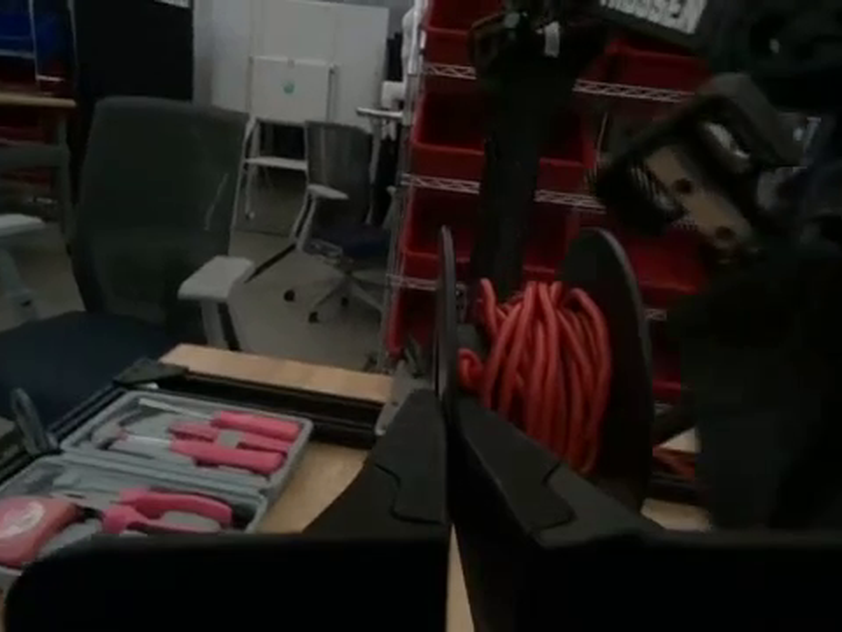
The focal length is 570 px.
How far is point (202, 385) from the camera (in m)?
0.654
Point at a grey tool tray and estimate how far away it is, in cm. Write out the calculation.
Position in the image: (125, 415)
Opposite edges: (91, 419), (299, 461)
Apparent span = √((299 - 91)² + (461 - 419)²) = 212 px
True span ≈ 21.1 cm
Distance = focal length · true span / apparent span = 570 · 21.1 / 212 = 56.7 cm
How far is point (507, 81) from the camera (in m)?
0.437
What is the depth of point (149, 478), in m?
0.480
